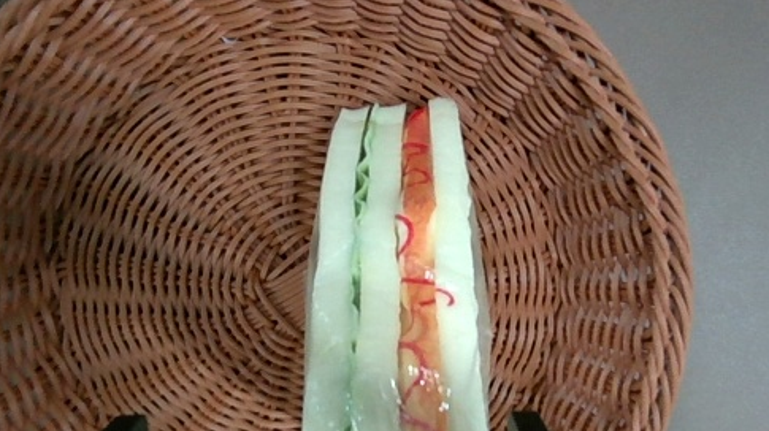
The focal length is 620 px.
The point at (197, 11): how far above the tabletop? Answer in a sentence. Its height is 1.3 inches.
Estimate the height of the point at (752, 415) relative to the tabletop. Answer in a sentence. Its height is 0.0 inches.
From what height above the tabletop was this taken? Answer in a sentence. It's 11.0 inches up.
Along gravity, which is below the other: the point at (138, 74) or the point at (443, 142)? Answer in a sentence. It's the point at (138, 74).
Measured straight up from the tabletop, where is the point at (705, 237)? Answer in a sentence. It's 0.0 inches up.
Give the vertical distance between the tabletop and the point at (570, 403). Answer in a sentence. Its height is 1.2 inches.
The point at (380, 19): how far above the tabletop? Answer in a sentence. Its height is 1.1 inches.
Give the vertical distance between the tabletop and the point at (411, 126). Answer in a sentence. It's 1.8 inches up.
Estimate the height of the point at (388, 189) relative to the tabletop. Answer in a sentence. It's 2.6 inches up.
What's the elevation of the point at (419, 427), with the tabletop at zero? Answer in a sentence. It's 4.6 inches up.
